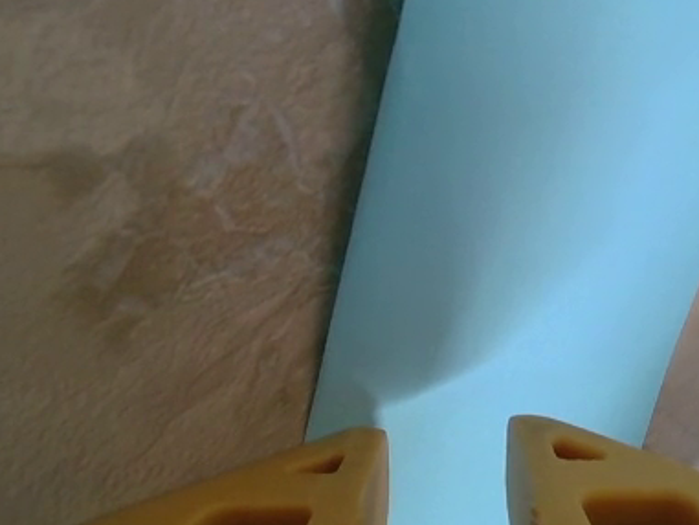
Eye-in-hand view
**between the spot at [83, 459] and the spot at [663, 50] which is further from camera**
the spot at [663, 50]

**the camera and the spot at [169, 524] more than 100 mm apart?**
no

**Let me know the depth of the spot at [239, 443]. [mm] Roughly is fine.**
79 mm

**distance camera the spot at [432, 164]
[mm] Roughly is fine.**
74 mm

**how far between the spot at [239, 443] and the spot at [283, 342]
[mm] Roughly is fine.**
13 mm

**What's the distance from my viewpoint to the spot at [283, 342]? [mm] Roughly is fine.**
75 mm

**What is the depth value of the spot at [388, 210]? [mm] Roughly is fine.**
74 mm

